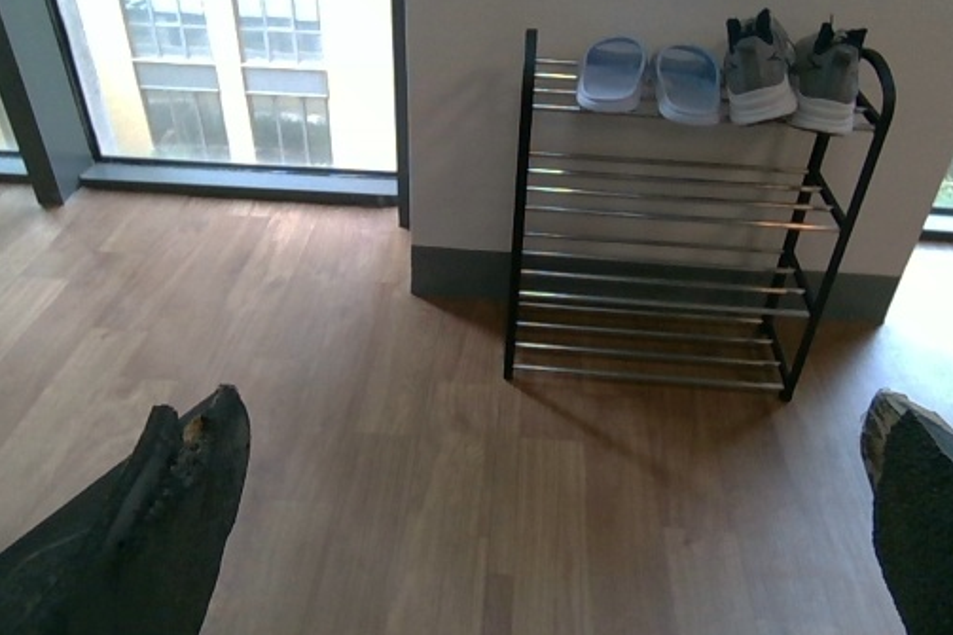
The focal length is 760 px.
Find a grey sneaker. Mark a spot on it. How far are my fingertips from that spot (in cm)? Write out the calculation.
Where the fingertips would meet: at (546, 413), depth ~ 10.2 cm
Grey sneaker: at (760, 80), depth ~ 93.4 cm
Ahead = object depth - fingertip depth = 93.4 - 10.2 = 83.2 cm
Right of the fingertips ~ 33.8 cm
Down from the fingertips ~ -23.6 cm
Distance = sqrt(ahead**2 + right**2 + down**2) = sqrt(83.2**2 + 33.8**2 + (-23.6)**2) = 92.9 cm
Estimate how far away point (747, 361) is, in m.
1.264
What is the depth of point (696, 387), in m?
1.228
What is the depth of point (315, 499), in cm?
102.7
